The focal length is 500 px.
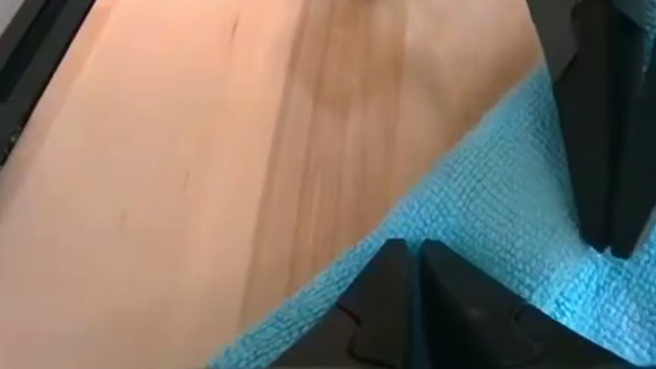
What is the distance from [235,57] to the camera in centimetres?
14.9

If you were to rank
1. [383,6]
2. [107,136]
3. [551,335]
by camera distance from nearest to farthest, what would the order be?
[551,335] < [107,136] < [383,6]

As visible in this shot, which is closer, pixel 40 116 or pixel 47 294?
pixel 47 294

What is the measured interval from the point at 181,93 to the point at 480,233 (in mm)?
90

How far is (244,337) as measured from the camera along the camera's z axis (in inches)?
4.20

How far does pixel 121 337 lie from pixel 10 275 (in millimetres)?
31

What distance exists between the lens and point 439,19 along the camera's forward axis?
0.155m

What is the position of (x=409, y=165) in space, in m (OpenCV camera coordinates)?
(0.022, -0.005, 0.130)

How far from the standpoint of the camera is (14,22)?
0.512 feet

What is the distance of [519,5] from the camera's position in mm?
158

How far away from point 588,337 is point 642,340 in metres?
0.012

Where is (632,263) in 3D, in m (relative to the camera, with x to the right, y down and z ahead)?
(0.068, 0.018, 0.106)

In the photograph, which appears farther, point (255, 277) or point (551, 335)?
point (255, 277)

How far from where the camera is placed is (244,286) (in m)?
0.116

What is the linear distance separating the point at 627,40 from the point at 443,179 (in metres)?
0.047

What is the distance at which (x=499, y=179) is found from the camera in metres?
0.109

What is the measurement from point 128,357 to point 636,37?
0.124 meters

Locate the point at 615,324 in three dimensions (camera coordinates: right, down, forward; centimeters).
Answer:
(6.1, 3.0, 10.1)

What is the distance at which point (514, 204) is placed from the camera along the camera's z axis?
106mm

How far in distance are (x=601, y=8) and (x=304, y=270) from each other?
0.272 feet

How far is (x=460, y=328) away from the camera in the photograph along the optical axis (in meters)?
0.074

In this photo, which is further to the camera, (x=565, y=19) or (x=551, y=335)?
(x=565, y=19)

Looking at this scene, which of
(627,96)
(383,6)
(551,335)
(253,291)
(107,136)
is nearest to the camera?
(551,335)
